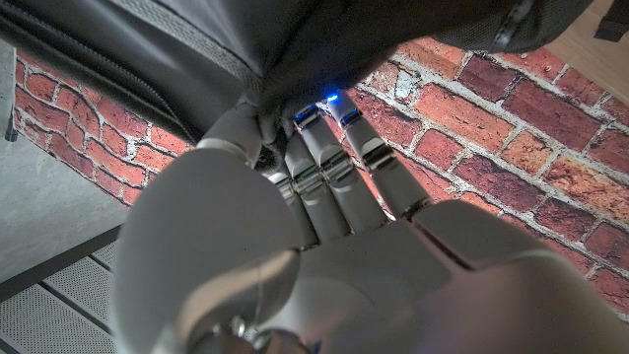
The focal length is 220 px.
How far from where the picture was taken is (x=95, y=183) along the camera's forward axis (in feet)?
2.060

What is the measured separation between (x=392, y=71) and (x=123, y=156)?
695 millimetres

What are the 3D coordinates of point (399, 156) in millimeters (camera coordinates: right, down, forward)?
(187, -41, 487)

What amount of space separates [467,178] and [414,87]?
21.4 cm

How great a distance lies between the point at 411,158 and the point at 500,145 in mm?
164

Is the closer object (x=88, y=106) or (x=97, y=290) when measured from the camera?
(x=88, y=106)

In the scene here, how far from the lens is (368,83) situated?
45.6 centimetres

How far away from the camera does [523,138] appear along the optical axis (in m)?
0.440

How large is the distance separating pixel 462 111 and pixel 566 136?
195 mm

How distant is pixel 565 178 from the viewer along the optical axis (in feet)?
1.476

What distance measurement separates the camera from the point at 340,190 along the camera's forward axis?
0.351 ft

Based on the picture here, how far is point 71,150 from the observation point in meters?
0.619

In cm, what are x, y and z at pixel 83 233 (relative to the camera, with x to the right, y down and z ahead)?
(-118.5, 26.6, 109.2)

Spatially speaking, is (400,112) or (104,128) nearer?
(400,112)

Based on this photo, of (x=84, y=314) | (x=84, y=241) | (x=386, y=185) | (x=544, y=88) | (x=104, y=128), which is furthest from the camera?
(x=84, y=241)

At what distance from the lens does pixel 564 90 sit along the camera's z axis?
0.411 metres

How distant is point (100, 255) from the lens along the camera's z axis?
3.714 feet

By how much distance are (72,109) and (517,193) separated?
1124 millimetres

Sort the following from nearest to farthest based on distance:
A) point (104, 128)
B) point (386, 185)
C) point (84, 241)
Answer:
1. point (386, 185)
2. point (104, 128)
3. point (84, 241)

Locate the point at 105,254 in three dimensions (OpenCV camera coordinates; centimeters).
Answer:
(-112.5, 38.7, 114.9)

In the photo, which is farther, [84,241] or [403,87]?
[84,241]

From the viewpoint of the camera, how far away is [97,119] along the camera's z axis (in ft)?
1.872

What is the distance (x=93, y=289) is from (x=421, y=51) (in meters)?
1.567
